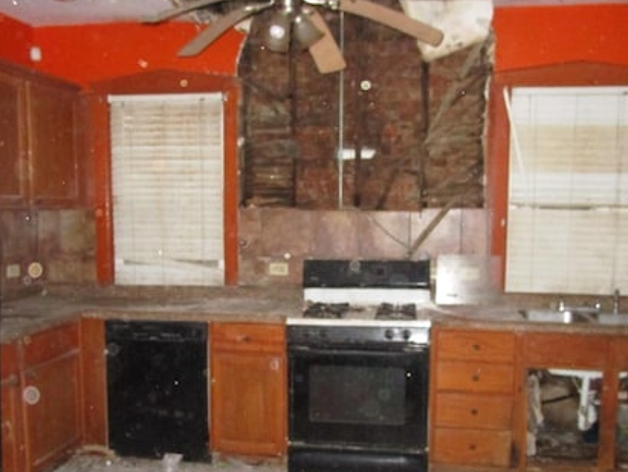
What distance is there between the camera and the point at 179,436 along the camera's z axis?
12.7ft

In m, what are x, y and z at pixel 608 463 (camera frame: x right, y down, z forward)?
(1.60, 1.23, 3.49)

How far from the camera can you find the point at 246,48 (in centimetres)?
440

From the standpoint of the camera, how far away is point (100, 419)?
3.96 metres

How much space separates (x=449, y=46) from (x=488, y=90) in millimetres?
368

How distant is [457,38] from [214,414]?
109 inches

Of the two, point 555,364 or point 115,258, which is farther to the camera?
point 115,258

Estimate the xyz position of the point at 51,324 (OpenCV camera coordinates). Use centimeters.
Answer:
(-147, 50, 360)

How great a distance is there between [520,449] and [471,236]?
138 cm

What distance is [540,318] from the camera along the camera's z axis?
3.94 m

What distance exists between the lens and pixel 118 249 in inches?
181

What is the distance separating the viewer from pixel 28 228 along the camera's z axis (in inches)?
171

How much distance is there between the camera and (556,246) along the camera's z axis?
4180 mm

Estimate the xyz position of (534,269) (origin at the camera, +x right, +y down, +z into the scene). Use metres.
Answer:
(1.41, 0.22, 4.20)

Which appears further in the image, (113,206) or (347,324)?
(113,206)

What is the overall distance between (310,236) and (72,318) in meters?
1.58

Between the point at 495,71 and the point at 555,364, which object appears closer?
the point at 555,364

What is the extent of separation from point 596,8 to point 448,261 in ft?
5.86

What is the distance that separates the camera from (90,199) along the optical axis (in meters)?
4.58

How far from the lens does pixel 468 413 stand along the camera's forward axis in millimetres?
3618

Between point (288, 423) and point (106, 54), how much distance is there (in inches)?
111
